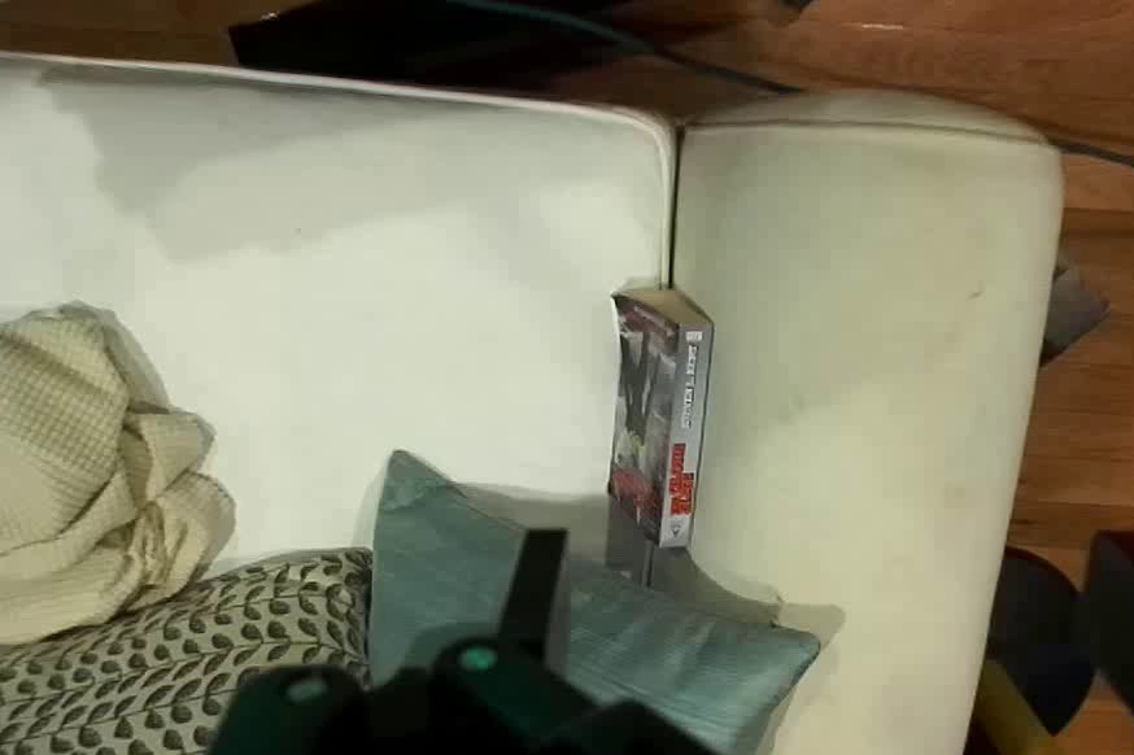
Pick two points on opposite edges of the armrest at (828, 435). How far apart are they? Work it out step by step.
True size ≈ 20.5 cm
Opposite edges: (706, 435), (1023, 435)
Size in the image = 1023 - 706 = 317 px
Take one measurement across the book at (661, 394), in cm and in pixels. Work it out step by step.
True size ≈ 19.1 cm
Opposite edges: (657, 545), (664, 289)
Size in the image = sqrt((664 - 657)^2 + (545 - 289)^2) = 256 px
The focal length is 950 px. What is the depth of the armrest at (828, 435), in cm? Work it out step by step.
Distance from the camera = focal length * true size / size in the image = 950 * 20.5 / 317 = 61.4 cm
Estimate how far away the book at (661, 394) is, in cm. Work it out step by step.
Distance from the camera = focal length * true size / size in the image = 950 * 19.1 / 256 = 70.9 cm
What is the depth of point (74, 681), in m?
0.71
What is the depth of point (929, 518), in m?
0.60
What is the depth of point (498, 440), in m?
0.78
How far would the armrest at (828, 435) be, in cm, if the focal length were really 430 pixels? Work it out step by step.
Distance from the camera = focal length * true size / size in the image = 430 * 20.5 / 317 = 27.8 cm
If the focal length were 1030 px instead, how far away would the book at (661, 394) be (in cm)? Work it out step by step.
Distance from the camera = focal length * true size / size in the image = 1030 * 19.1 / 256 = 76.8 cm
